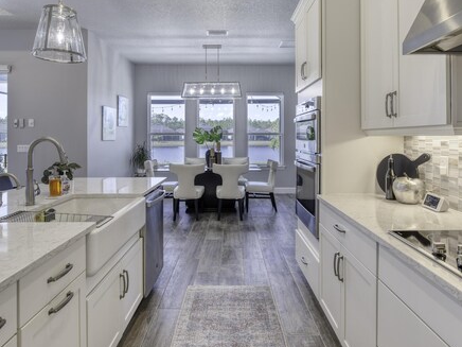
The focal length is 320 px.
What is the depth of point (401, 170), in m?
2.137
